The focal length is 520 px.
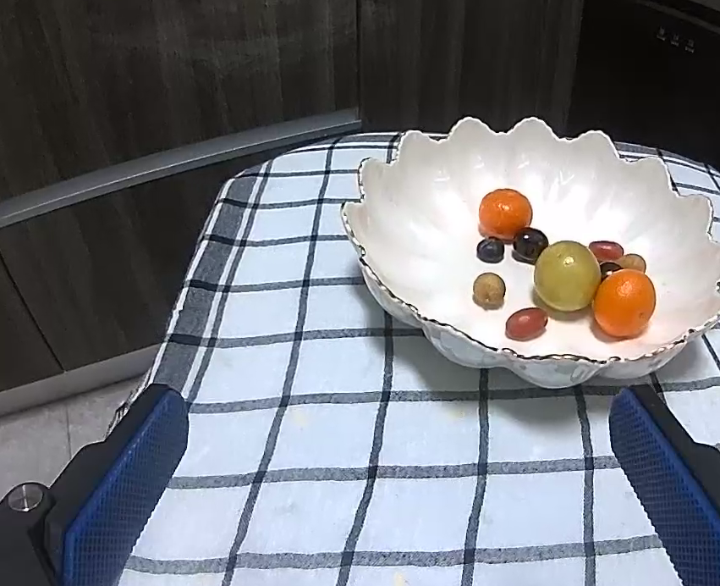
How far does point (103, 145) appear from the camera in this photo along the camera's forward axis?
2.008 feet

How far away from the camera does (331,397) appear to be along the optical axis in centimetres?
31.3

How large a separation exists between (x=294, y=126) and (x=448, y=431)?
0.548 meters

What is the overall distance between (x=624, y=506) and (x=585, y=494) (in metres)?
0.024

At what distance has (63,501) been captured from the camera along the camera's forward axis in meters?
0.071

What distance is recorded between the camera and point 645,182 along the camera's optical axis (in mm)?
388

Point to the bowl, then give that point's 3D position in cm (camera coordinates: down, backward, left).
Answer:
(431, 208), at (-6.9, -42.4, -5.9)

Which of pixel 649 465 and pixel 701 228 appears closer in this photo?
pixel 649 465

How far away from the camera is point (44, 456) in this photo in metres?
0.785

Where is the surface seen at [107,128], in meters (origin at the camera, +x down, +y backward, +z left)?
(-0.207, -0.600, 0.336)

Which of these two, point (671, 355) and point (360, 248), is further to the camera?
point (360, 248)

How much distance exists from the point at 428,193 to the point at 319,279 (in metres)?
0.118

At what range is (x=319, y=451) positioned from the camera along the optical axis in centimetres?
28.5

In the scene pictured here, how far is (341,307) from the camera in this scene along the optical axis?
36.9cm

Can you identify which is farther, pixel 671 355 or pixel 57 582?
pixel 671 355

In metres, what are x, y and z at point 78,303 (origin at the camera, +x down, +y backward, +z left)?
(0.026, -0.736, 0.445)

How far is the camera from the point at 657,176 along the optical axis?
38.0 centimetres

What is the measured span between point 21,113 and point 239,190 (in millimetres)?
346
